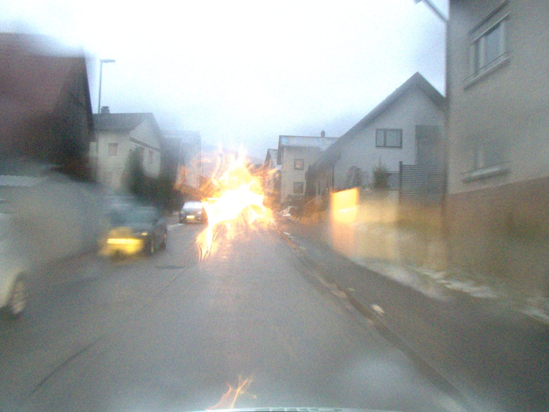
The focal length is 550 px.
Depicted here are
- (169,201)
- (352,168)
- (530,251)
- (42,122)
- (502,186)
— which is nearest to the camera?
(530,251)

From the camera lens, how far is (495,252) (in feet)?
42.3

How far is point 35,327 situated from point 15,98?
15.6m

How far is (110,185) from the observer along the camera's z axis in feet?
160

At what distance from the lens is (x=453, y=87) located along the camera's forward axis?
15.7 meters

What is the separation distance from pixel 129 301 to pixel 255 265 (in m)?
5.80

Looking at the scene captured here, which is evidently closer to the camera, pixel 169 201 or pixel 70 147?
pixel 70 147

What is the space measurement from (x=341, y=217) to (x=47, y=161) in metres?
12.4

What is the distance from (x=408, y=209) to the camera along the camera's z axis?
20722 mm

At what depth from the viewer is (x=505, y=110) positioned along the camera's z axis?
12.7 meters

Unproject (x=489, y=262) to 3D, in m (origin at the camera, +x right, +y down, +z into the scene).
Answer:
(4.66, 1.17, 12.05)

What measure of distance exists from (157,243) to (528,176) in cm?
978

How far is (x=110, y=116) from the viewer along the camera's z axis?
52158mm

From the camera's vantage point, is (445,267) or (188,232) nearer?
(445,267)

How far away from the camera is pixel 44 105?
1989 cm

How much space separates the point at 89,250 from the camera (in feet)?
55.6

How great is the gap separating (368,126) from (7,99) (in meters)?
24.1

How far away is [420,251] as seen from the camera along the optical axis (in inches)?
606

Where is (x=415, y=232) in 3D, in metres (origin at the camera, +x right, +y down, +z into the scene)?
(4.69, 0.84, 18.42)

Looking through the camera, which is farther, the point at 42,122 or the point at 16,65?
the point at 16,65

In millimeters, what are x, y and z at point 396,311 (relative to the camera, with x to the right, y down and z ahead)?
(1614, 1330, 7322)

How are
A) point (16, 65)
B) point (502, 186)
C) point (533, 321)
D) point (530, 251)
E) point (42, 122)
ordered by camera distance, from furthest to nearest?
point (16, 65) > point (42, 122) > point (502, 186) > point (530, 251) > point (533, 321)

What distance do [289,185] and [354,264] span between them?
5596 cm
